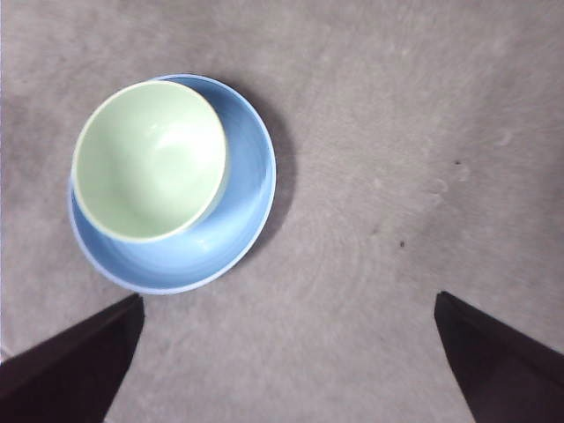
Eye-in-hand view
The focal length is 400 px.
Operator: How far do I need to slide sideways to line up with the pale green bowl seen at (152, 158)?
A. left 128mm
B. right 128mm
Robot: A.
Operator: Is the blue plate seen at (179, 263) found on the right side of the jaws from the camera's view?
A. Yes
B. No
Robot: B.
Operator: How far does the arm still need to advance before the fingertips are even with the blue plate?
A. 211mm
B. 108mm
Robot: A.
